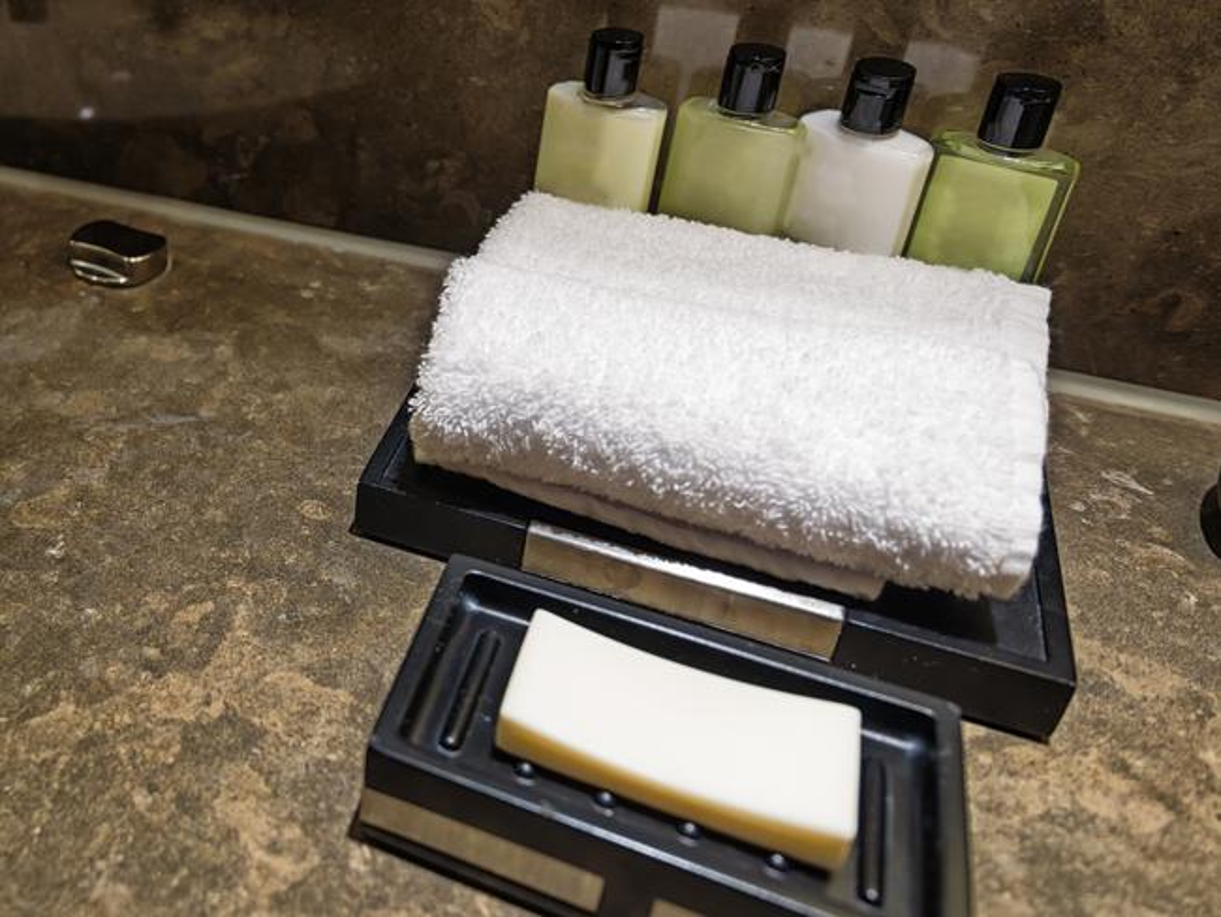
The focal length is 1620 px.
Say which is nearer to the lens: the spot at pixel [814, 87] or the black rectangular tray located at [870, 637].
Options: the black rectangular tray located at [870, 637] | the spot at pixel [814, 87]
the black rectangular tray located at [870, 637]
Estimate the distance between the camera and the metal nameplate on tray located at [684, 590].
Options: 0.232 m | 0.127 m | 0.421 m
0.421 m
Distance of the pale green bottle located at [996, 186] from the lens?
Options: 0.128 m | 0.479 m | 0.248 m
0.479 m
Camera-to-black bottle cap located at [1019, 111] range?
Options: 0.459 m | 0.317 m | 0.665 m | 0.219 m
0.459 m
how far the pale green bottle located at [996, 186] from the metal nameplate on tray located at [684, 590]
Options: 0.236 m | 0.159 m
0.159 m
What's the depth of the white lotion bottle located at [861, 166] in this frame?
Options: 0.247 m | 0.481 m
0.481 m
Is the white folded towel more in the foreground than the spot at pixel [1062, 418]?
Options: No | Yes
Yes
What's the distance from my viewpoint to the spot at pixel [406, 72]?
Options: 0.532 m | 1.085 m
0.532 m
